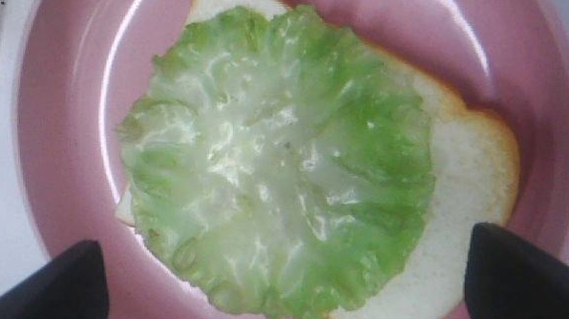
Question: Robot self-check: advance 3 cm in gripper direction; still short of the lettuce at (278, 162)?
A. Yes
B. No
Answer: A.

Question: Distance from the jaw tips to the bread slice at (474, 146) along the approach axis?
A. 2 cm
B. 4 cm
C. 18 cm
D. 9 cm
Answer: B.

Question: Left or right: where is the bread slice at (474, 146) relative to the jaws?
A. left
B. right
Answer: B.

